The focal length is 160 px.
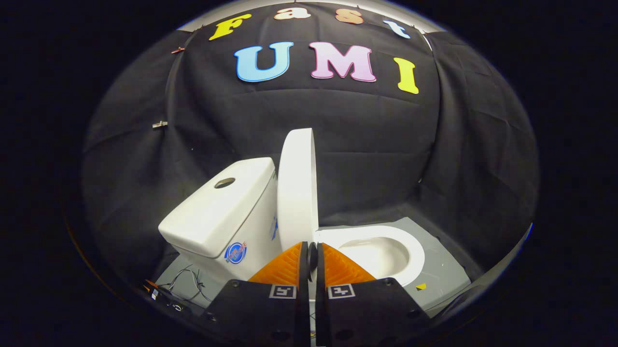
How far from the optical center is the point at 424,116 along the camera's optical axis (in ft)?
2.43

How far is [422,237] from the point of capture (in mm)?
791

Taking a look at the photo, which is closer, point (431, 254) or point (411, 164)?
point (431, 254)

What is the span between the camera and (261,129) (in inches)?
29.93

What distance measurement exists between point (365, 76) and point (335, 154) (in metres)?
0.55

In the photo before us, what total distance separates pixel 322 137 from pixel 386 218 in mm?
820

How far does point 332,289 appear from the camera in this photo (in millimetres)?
68

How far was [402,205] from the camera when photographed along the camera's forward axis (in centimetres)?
108.5

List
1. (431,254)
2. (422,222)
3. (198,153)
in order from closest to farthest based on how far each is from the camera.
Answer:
(431,254) < (198,153) < (422,222)

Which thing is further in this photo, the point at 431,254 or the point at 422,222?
the point at 422,222

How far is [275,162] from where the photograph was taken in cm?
84.9

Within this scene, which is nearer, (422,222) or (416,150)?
(416,150)

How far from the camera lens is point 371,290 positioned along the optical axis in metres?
0.06

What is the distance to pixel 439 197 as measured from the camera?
33.56 inches

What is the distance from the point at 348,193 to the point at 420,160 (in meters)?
0.56

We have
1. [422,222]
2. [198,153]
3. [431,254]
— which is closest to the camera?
[431,254]

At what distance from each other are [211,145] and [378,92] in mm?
1021

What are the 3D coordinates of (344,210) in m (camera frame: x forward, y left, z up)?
(1.037, -0.211, -0.236)

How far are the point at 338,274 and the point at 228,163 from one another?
0.94m

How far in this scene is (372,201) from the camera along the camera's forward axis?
39.98 inches

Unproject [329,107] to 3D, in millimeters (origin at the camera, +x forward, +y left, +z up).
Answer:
(723, -80, 424)

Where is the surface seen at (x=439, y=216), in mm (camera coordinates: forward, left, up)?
(852, -916, -302)

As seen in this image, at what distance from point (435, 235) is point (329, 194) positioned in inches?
35.72
